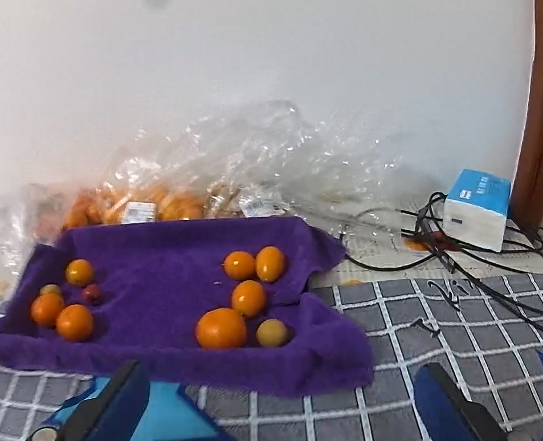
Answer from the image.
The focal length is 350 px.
Q1. Is the spot at column 224, row 325 farther from the camera than the spot at column 448, row 289?
A1. nope

Q2. In this image, which is closer: the spot at column 385, row 94 or the spot at column 289, row 405?
A2. the spot at column 289, row 405

Q3. Checking: how far is the spot at column 362, row 164 from my camera right now? No need to be exact.
A3. 460mm

Q4. Please estimate how far the spot at column 338, row 80 lies from the spot at column 289, row 405. No need to be exact.
A4. 437mm

Q5. Which would the camera see as farther away: the spot at column 338, row 80 or the spot at column 370, row 423?
A5. the spot at column 338, row 80

Q6. I'd like to know the distance between the spot at column 362, row 164 and the spot at column 385, row 94. No need to be exact.
A6. 131mm

